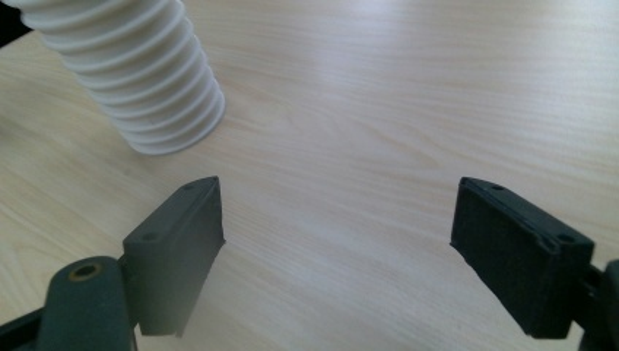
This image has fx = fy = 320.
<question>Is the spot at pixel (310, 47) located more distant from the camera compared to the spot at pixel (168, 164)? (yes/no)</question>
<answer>Yes.</answer>
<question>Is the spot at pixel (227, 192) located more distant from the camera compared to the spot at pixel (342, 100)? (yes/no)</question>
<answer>No.</answer>
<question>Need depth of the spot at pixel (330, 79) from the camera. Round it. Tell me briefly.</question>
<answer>Approximately 27 centimeters.</answer>
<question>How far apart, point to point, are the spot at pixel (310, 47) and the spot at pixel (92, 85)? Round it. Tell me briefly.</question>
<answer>About 19 centimeters apart.</answer>
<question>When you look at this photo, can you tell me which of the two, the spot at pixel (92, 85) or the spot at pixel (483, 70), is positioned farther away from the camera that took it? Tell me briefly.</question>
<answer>The spot at pixel (483, 70).</answer>
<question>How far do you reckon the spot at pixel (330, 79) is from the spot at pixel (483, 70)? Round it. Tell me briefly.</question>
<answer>12 centimeters or so.</answer>
